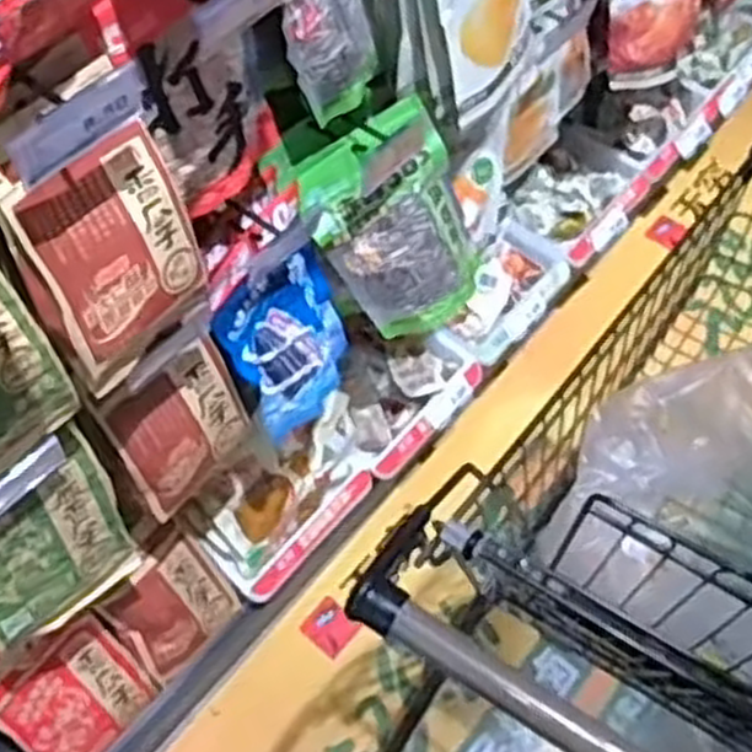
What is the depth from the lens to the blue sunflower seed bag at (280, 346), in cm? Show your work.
Edges: (246, 278), (320, 416)
Physical size parallel to the image plane ≈ 17.1 cm
Apparent size = sqrt((320 - 246)^2 + (416 - 278)^2) = 157 px
Focal length ≈ 980 px
Distance from the camera = focal length * physical size / apparent size = 980 * 17.1 / 157 = 106.7 cm
